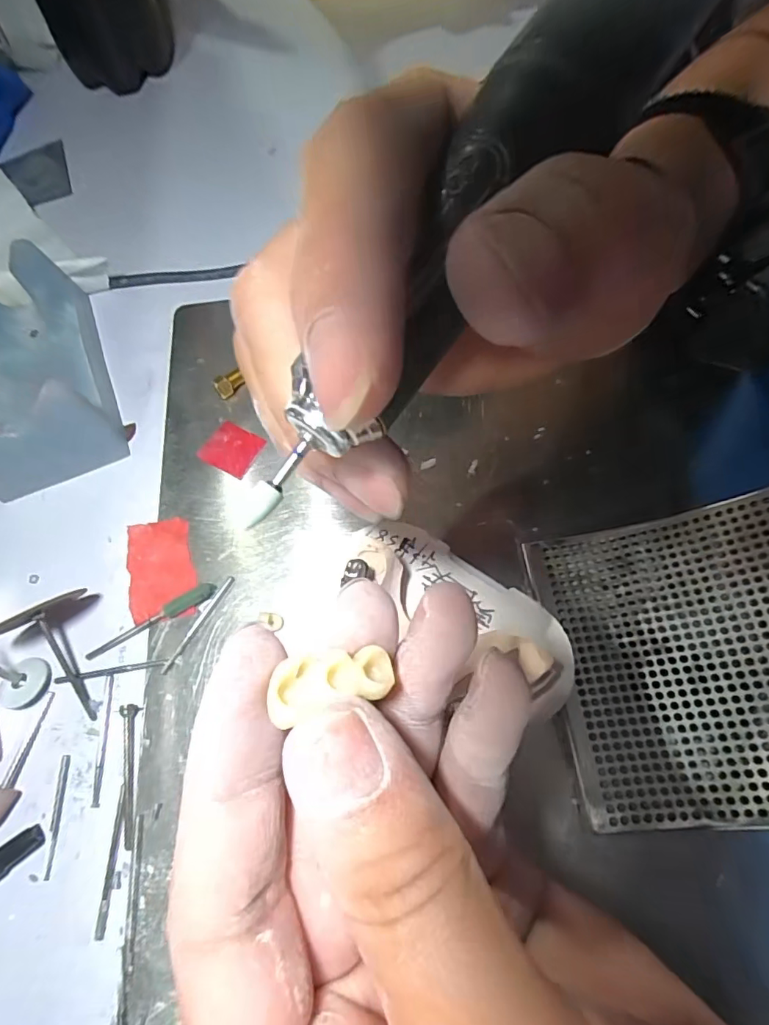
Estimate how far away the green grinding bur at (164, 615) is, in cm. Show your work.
Edge pixels: (86, 660), (214, 587)
Physical span ≈ 5.8 cm
Span in pixels = √((214 - 86)² + (660 - 587)²) = 147 px
Focal length ≈ 510 px
Distance = focal length × physical span / span in pixels = 510 × 5.8 / 147 = 20.1 cm
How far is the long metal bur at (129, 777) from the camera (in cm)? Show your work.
Edge pixels: (129, 703), (129, 851)
Physical span ≈ 5.2 cm
Span in pixels = 851 - 703 = 148 px
Distance = focal length × physical span / span in pixels = 510 × 5.2 / 148 = 17.9 cm
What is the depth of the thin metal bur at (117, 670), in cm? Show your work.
Edge pixels: (56, 677), (165, 665)
Physical span ≈ 4.2 cm
Span in pixels = √((165 - 56)² + (677 - 665)²) = 110 px
Distance = focal length × physical span / span in pixels = 510 × 4.2 / 110 = 19.5 cm
